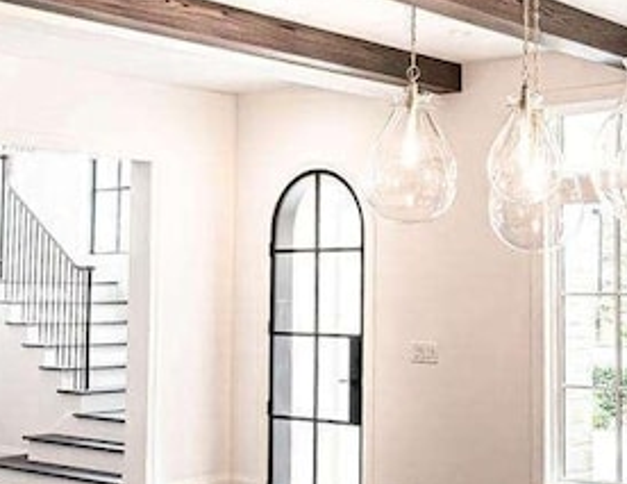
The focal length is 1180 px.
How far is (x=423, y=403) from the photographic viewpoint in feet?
24.1

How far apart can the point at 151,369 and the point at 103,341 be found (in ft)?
8.98

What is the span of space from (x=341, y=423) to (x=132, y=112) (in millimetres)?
2513

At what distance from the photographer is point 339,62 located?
6.38 metres

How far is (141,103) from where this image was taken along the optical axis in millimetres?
7947

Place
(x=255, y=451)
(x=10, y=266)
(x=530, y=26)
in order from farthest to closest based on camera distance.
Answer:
1. (x=10, y=266)
2. (x=255, y=451)
3. (x=530, y=26)

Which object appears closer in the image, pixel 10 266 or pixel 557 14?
pixel 557 14

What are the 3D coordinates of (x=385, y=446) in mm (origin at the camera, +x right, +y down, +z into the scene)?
(459, 1304, 7519)

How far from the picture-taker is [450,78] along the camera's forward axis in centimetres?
718

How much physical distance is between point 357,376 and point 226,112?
2169 mm

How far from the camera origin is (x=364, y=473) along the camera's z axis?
299 inches

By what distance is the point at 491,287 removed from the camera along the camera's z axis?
23.1 feet

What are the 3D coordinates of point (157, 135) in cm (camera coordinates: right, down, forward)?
(-106, -73, 803)

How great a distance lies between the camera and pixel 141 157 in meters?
7.95

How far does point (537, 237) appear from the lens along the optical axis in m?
4.22

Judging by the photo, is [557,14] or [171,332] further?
[171,332]

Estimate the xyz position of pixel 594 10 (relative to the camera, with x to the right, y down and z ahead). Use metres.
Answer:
(1.38, -1.14, 5.73)

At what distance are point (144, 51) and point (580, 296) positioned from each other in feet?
9.60

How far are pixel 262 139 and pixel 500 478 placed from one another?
297 centimetres

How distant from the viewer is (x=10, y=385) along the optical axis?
34.1ft

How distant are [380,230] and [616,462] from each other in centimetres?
211

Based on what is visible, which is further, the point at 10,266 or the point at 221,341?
the point at 10,266

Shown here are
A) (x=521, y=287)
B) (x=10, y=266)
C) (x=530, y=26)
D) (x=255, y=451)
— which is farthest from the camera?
(x=10, y=266)
